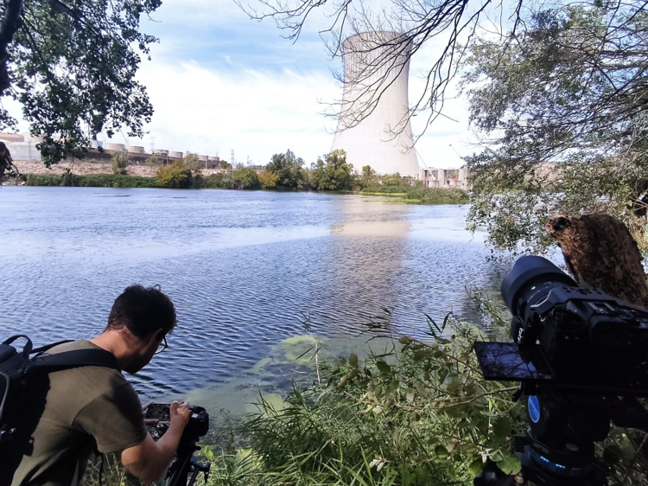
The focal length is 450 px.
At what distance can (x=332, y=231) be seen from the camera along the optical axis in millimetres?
14305

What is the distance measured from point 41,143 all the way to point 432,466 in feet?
11.3

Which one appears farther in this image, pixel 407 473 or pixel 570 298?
pixel 407 473

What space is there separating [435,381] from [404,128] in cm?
198

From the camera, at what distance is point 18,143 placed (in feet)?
69.9

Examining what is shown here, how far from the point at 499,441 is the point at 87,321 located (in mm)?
5377

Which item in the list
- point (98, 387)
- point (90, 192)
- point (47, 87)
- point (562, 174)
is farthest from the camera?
point (90, 192)

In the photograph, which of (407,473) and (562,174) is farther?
(562,174)

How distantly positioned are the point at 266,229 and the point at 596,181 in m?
10.6

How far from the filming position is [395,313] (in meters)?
5.85

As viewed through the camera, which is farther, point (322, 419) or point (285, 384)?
point (285, 384)

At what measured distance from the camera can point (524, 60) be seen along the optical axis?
478 cm

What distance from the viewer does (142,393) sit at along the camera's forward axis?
370cm

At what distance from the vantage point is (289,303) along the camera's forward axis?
6355mm

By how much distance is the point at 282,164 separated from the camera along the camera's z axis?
4519 centimetres

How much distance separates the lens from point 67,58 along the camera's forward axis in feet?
11.3

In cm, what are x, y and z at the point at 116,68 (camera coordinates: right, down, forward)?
(-166, -139, 355)

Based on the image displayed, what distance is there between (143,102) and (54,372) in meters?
3.14

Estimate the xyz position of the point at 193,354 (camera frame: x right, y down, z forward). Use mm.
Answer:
(-1336, 1142, 4551)

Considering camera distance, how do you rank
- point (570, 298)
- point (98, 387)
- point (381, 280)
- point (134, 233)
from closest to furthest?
point (570, 298)
point (98, 387)
point (381, 280)
point (134, 233)

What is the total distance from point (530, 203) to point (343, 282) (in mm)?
3312

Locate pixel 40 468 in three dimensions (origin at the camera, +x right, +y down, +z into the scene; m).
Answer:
(-0.68, 0.54, 1.06)

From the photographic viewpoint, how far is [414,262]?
30.8ft
